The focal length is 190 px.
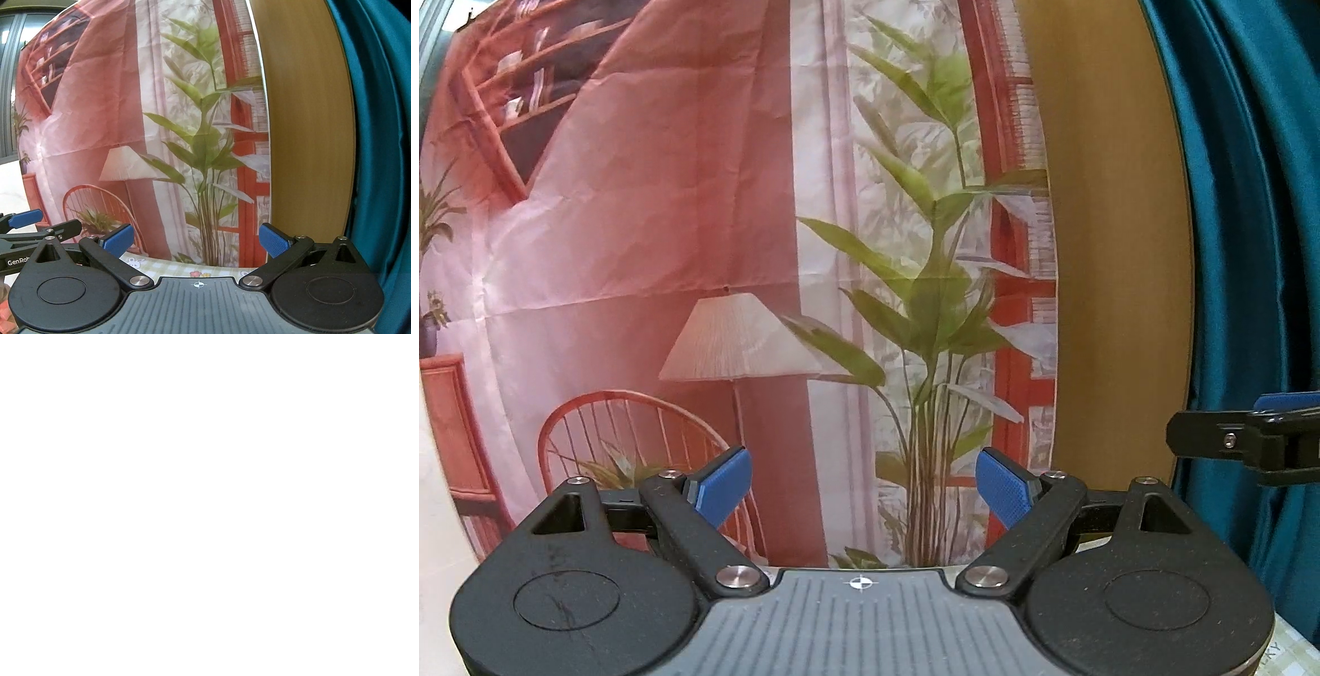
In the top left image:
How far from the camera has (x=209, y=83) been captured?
52.1 centimetres

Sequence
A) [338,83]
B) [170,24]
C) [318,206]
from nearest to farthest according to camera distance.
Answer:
[338,83], [170,24], [318,206]

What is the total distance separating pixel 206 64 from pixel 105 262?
1.918 ft

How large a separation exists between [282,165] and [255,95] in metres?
0.24

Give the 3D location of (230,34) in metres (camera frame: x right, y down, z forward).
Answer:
(0.104, -0.444, 0.465)

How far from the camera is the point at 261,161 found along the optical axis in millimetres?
555

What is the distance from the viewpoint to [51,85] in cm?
58.1

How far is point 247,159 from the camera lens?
1.849 ft

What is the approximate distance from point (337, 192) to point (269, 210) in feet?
0.83

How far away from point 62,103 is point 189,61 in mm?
537

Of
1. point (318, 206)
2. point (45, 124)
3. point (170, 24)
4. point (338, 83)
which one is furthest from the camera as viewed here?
point (45, 124)

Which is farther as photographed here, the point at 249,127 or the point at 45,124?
the point at 45,124

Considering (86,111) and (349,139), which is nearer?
(349,139)

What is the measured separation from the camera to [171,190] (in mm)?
639

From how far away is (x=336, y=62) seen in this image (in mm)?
403

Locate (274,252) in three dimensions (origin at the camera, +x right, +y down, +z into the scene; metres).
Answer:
(0.047, 0.044, 0.103)

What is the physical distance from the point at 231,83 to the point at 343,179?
0.47 meters

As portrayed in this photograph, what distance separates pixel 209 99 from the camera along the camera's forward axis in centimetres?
53.4

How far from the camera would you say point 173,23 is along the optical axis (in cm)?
47.5

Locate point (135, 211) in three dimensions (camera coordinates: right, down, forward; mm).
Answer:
(-233, 122, 696)

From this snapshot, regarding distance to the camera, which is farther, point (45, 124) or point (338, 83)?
point (45, 124)

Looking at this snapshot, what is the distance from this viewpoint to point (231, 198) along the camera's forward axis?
60.7 centimetres

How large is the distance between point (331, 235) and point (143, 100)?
80.5 centimetres
